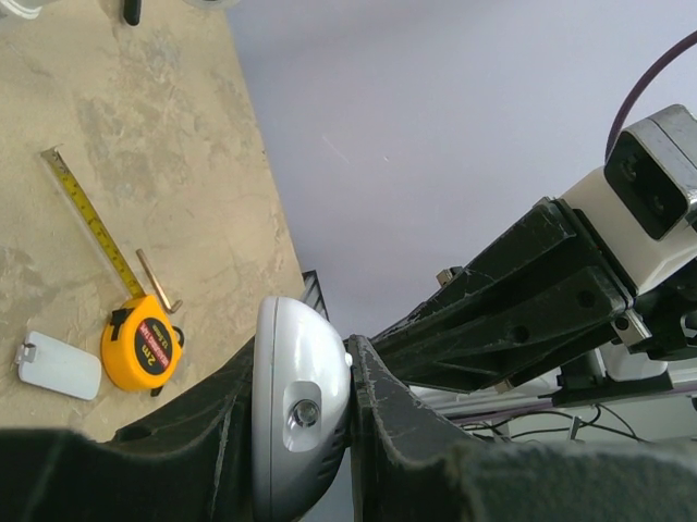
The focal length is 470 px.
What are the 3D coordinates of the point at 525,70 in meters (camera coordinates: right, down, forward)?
(0.253, -0.274, 0.674)

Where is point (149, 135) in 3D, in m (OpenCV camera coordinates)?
(-0.174, -0.110, 0.404)

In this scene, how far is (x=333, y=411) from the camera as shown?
3.54 inches

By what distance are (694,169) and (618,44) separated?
596 millimetres

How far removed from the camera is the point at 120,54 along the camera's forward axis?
0.38 metres

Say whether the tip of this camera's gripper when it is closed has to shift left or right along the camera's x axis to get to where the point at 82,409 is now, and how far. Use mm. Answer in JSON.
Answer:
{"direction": "left", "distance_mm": 148}

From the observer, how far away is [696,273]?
0.24 meters

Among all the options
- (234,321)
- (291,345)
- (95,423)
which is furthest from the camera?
(234,321)

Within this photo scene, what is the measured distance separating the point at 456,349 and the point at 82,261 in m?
0.24

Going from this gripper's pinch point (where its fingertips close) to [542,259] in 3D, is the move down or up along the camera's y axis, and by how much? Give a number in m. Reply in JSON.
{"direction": "up", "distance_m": 0.026}

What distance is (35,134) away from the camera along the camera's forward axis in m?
0.28

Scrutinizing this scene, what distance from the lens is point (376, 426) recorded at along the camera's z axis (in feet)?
0.28

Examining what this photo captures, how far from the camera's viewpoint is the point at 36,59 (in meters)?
0.29

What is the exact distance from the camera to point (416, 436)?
0.08 metres

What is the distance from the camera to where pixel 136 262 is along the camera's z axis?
1.156 ft

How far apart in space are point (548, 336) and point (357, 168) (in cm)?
57.5

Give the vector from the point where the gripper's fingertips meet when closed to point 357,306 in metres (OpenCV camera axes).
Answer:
(0.027, 0.055, 0.683)

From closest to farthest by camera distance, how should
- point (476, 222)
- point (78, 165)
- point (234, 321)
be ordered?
1. point (78, 165)
2. point (234, 321)
3. point (476, 222)

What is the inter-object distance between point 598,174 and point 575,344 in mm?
83

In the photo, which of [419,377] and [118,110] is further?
[118,110]

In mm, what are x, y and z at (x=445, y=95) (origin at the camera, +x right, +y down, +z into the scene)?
(145, -247, 700)

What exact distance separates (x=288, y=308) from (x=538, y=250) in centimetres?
15.9

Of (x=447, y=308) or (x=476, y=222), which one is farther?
(x=476, y=222)

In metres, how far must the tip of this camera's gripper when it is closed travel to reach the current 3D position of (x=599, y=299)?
0.13

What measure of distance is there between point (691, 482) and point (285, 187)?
0.77 metres

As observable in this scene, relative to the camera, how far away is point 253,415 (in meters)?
0.09

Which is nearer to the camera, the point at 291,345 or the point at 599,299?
the point at 291,345
